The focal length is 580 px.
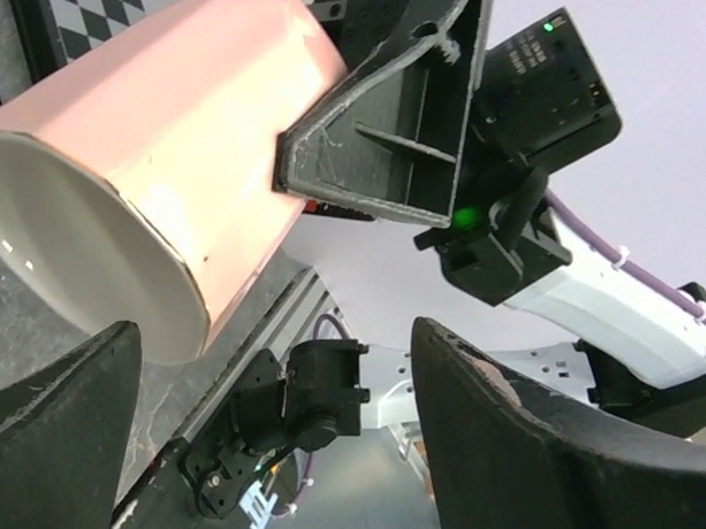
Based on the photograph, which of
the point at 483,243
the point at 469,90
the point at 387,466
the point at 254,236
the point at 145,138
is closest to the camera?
the point at 145,138

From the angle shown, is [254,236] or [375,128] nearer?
[254,236]

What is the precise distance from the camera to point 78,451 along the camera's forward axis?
0.324 feet

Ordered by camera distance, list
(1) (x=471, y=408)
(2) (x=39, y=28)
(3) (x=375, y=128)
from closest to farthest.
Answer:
(1) (x=471, y=408), (3) (x=375, y=128), (2) (x=39, y=28)

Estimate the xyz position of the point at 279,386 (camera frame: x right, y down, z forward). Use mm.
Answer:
(-73, 117, 556)

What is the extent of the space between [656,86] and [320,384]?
19.05 inches

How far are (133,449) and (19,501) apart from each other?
1.397 ft

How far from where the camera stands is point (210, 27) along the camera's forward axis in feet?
0.505

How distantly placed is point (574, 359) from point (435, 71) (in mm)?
371

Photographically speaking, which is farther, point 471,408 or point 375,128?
point 375,128

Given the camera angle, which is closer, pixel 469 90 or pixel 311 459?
pixel 469 90

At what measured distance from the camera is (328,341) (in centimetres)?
53.4

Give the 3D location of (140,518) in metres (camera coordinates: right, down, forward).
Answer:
(-0.169, 0.202, 0.443)

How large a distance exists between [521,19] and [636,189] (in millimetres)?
236

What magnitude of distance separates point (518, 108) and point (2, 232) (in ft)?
0.752

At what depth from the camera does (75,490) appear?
0.098 meters

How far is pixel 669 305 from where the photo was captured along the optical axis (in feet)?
1.424

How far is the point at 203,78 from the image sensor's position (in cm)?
14.3

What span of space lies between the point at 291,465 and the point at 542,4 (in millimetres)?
565

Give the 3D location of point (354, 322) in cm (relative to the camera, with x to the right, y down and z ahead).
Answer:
(-0.1, 8.7, 87.6)

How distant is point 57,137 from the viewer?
0.118 metres

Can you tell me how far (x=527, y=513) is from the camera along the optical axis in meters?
0.083

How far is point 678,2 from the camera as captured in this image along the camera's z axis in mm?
625
